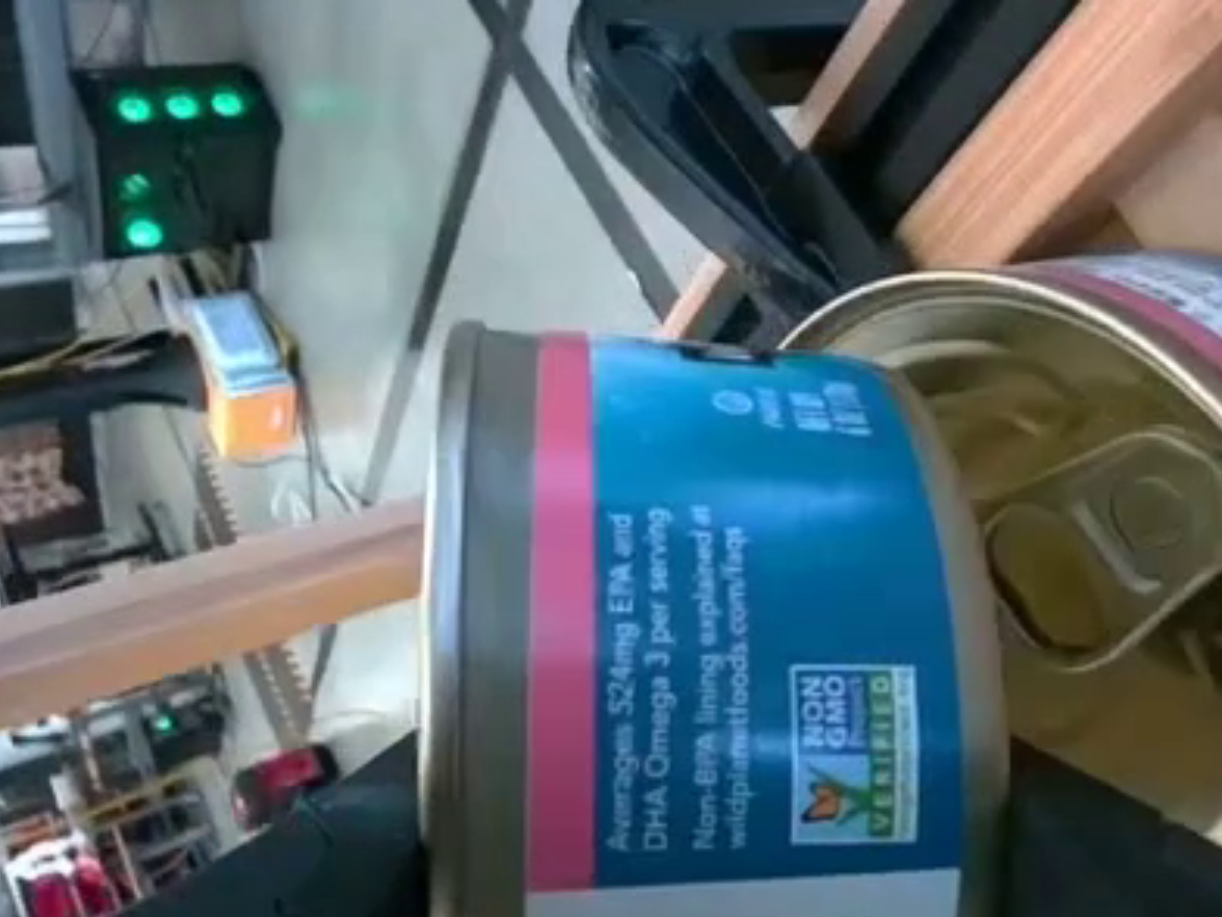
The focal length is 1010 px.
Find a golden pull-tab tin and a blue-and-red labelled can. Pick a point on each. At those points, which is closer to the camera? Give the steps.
Golden pull-tab tin: pixel (1108, 534), depth ≈ 10.8 cm
Blue-and-red labelled can: pixel (715, 759), depth ≈ 7.4 cm
Depths: 7.4 < 10.8
Closer: blue-and-red labelled can
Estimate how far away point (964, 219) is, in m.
0.136
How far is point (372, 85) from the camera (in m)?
2.198
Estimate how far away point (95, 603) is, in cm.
13.2
